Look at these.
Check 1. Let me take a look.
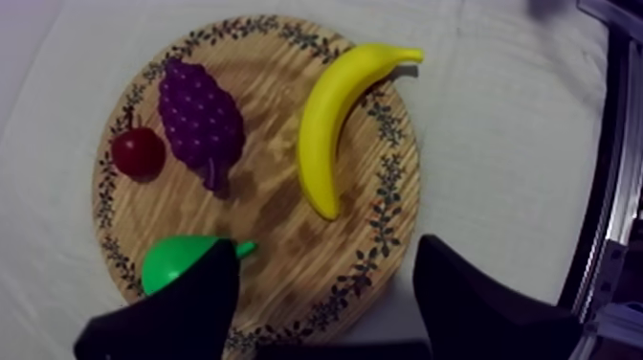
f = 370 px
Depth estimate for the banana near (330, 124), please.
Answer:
11.6 in
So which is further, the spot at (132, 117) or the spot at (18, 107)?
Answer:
the spot at (18, 107)
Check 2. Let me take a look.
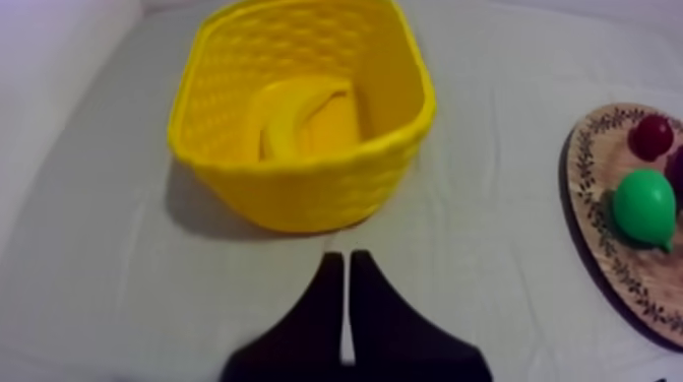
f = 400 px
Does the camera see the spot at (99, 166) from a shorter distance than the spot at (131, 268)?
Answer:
nope
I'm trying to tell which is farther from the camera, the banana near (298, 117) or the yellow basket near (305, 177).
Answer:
the banana
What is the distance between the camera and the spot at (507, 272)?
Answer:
12.1 in
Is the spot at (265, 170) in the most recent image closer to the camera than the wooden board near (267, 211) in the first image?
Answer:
yep
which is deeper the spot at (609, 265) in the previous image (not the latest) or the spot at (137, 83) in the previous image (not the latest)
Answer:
the spot at (137, 83) in the previous image (not the latest)
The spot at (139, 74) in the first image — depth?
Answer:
14.6 in
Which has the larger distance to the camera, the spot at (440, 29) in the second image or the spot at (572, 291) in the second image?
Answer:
the spot at (440, 29) in the second image
